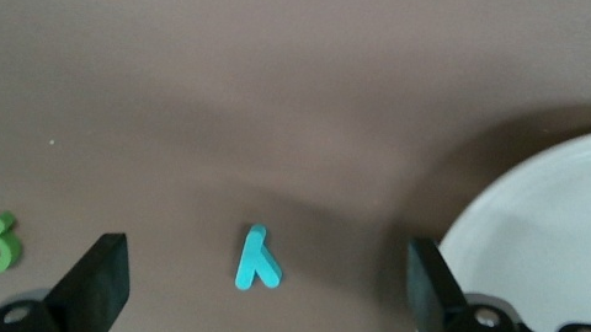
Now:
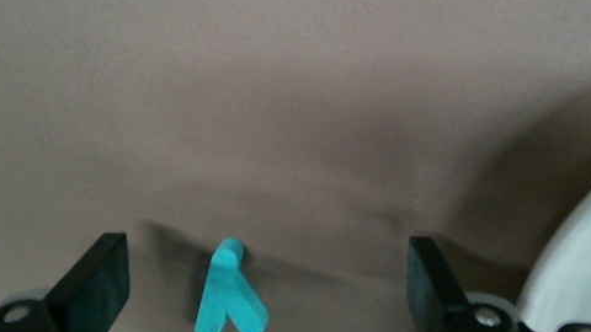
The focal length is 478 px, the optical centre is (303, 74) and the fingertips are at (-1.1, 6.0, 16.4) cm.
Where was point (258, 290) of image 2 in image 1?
[275, 255]
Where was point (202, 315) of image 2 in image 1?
[240, 271]
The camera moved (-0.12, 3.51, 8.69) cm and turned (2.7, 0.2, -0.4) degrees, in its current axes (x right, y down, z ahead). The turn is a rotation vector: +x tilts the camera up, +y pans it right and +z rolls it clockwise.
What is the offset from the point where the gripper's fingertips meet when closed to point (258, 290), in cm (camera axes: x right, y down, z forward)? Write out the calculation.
In image 1: (275, 255)
Lens distortion: small
With the camera's turn undone = (275, 255) rotated by (-2.7, -0.2, 0.4) degrees = (271, 281)
Shift in x = 271 - 258 = 13 px
Pixels from centre = 271 - 303 = -32 px
Depth = (focal length × move right - pixels from centre × move ahead) / shift = (478 × (-0.12) - (-32) × 8.69) / 13 = (-57.36 - (-278.08)) / 13 = 220.72 / 13 = 17.0 cm
Right of the camera = (x - centre x) × depth / focal length = (258 - 303) × 17.0 / 478 = -1.6 cm
Down from the camera = (y - centre y) × depth / focal length = (290 - 74) × 17.0 / 478 = 7.7 cm
Offset = (right, down, depth) - fingertips = (-1.6, 7.7, 17.0) - (-1.1, 6.0, 16.4) = (-0.5, 1.7, 0.6) cm
Is that point where the fingertips would close? no
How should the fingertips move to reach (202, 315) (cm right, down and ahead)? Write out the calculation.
In image 1: (240, 271)
Lens distortion: small
With the camera's turn undone = (240, 271) rotated by (-2.7, -0.2, 0.4) degrees = (235, 298)
Shift in x = 235 - 202 = 33 px
Pixels from centre = 235 - 303 = -68 px
Depth = (focal length × move right - pixels from centre × move ahead) / shift = (478 × (-0.12) - (-68) × 8.69) / 33 = (-57.36 - (-590.92)) / 33 = 533.56 / 33 = 16.2 cm
Right of the camera ≈ -3.5 cm
Down from the camera ≈ 8.3 cm
Offset = (right, down, depth) - fingertips = (-3.5, 8.3, 16.2) - (-1.1, 6.0, 16.4) = (-2.4, 2.3, -0.2) cm
Is that point where the fingertips would close? no
